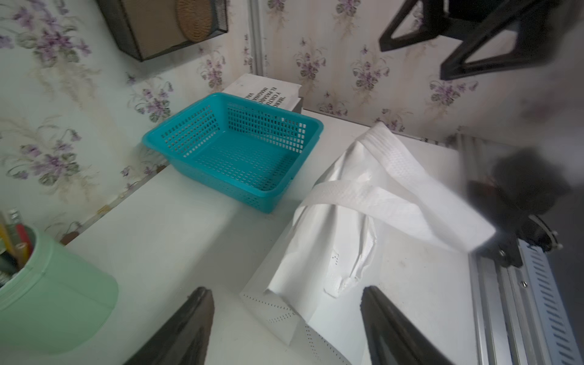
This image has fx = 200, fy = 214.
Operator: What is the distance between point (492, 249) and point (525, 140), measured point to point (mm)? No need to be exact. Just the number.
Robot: 439
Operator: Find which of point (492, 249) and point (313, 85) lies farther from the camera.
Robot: point (313, 85)
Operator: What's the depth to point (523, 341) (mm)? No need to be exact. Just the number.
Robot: 305
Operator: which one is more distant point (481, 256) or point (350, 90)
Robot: point (350, 90)
